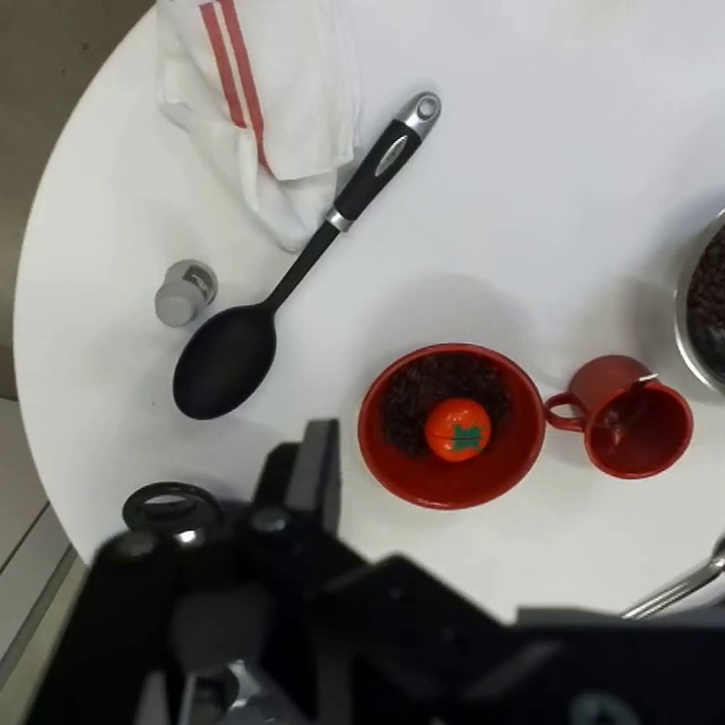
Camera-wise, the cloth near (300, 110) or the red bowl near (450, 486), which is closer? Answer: the cloth
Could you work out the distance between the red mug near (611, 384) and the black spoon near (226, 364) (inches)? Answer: approximately 13.3 in
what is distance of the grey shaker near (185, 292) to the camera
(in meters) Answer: approximately 0.596 m
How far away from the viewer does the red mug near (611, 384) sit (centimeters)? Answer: approximately 65.0 cm
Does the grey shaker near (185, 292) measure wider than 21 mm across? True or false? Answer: true
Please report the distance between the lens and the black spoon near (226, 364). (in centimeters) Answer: approximately 64.2 cm
